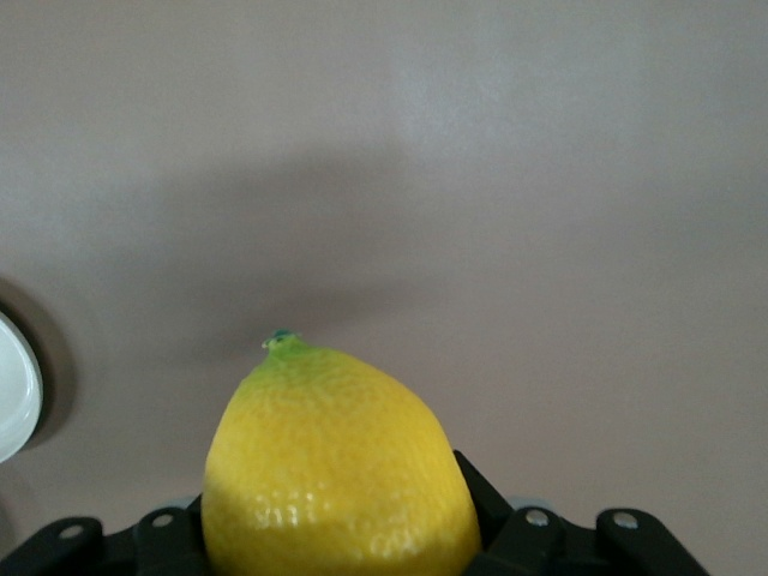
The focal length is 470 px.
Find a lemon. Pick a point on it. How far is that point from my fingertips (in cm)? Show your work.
Where the fingertips would meet: at (356, 459), depth ≈ 16.4 cm
Lemon: at (334, 477), depth ≈ 9.2 cm
Ahead = object depth - fingertip depth = 9.2 - 16.4 = -7.2 cm
Right of the fingertips ≈ 0.0 cm
Down from the fingertips ≈ -2.3 cm
Distance = √(ahead² + right² + down²) = √((-7.2)² + 0.0² + (-2.3)²) = 7.6 cm
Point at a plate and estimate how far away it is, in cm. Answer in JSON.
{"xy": [19, 369], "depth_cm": 42.0}
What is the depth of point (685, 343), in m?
0.427
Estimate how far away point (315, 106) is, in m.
0.369
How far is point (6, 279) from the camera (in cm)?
40.9
